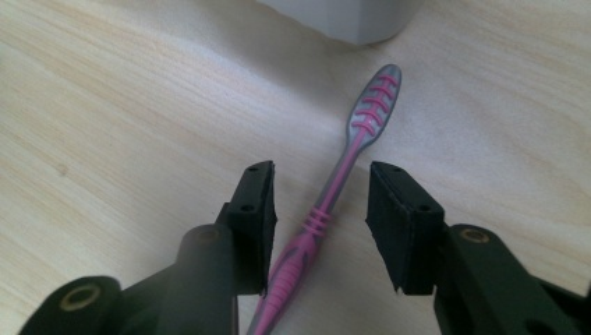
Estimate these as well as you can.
Is point <20, 250> or is the pink toothbrush the farther one from the camera? Reply in plain English. Answer: Of point <20, 250> and the pink toothbrush, the camera is farther from point <20, 250>.
